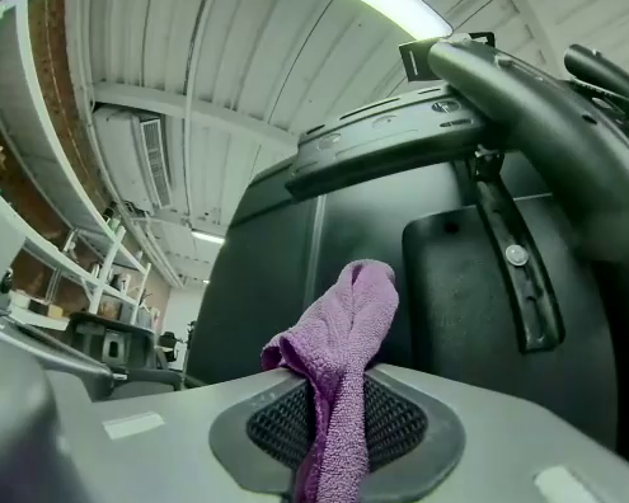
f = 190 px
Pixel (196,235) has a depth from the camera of 254.0 cm.
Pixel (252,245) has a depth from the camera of 33.5 cm.
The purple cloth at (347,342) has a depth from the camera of 9.0 cm.
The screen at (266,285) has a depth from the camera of 26.4 cm.
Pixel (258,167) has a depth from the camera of 199.6 cm.
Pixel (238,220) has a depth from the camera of 42.1 cm.
